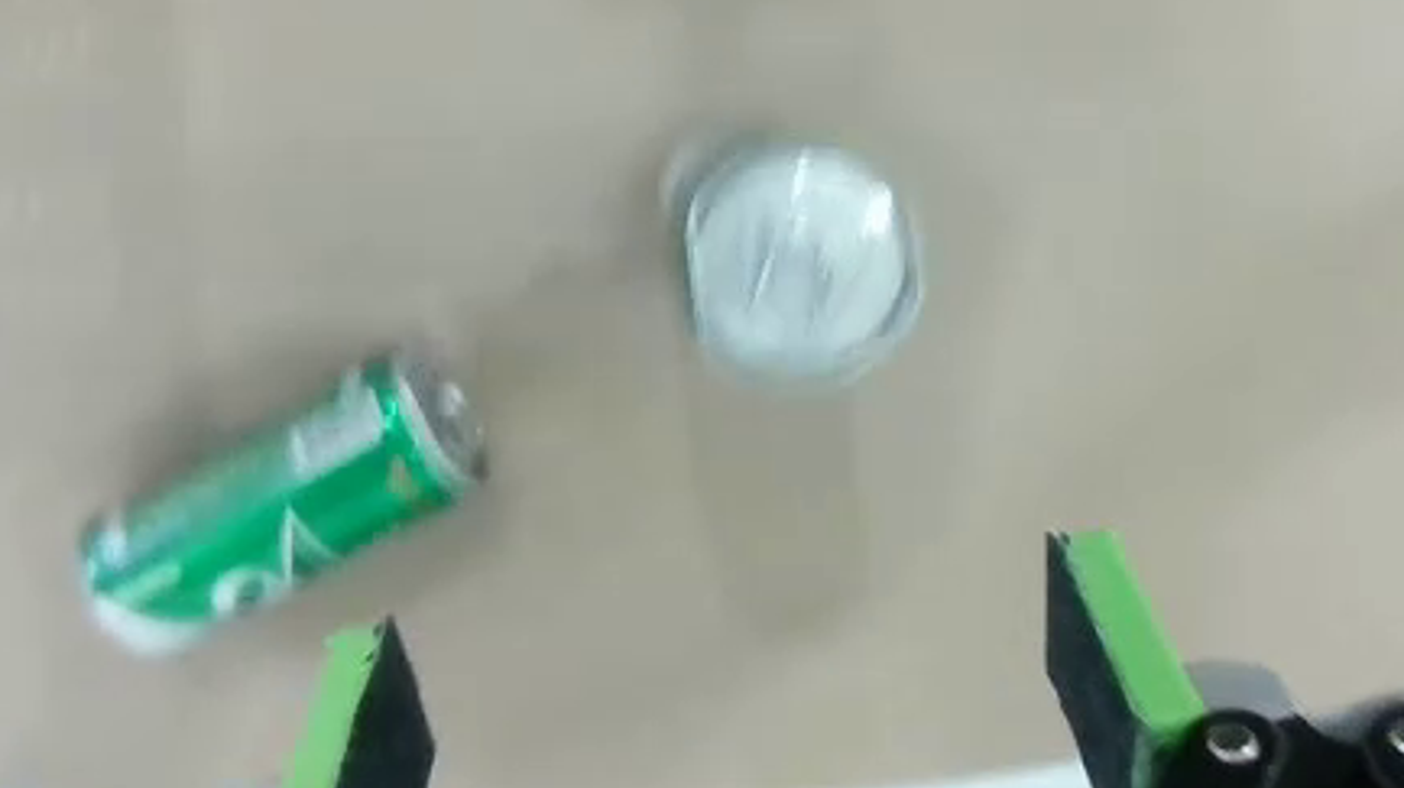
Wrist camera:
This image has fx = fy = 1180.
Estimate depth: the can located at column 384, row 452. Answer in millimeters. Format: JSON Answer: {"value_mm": 321}
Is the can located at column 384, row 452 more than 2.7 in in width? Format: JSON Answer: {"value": false}
